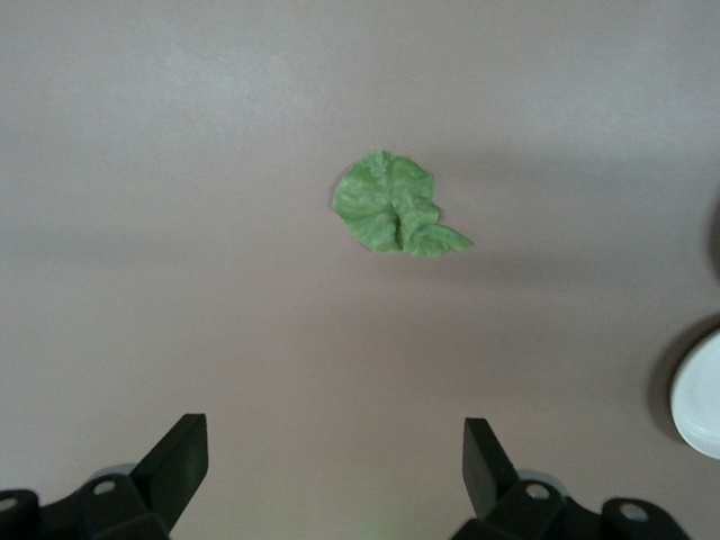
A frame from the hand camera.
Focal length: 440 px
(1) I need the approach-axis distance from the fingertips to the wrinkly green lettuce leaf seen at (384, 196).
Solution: 29.5 centimetres
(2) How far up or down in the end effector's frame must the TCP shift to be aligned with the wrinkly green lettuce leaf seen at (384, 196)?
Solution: 11.7 centimetres up
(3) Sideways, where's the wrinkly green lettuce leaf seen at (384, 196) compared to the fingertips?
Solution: 3.1 centimetres right
